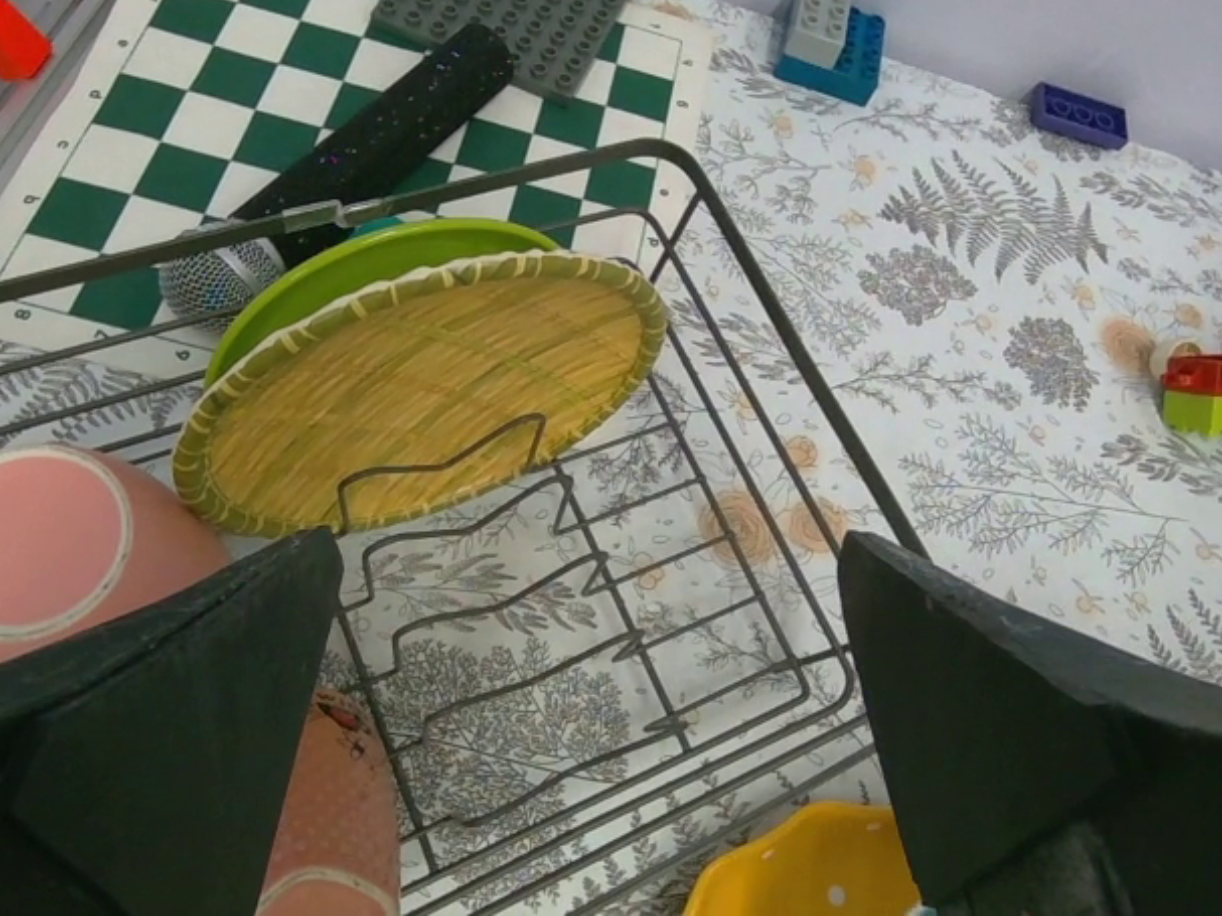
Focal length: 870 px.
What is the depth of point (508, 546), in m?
0.396
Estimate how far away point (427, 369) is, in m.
0.299
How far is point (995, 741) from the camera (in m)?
0.091
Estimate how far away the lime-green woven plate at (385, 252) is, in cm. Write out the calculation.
True span: about 9.9 cm
Edges: (226, 332), (509, 222)
Span in pixels = sqrt((509 - 226)^2 + (332 - 222)^2) = 304 px
Depth = focal length * true span / span in pixels = 870 * 9.9 / 304 = 28.3 cm
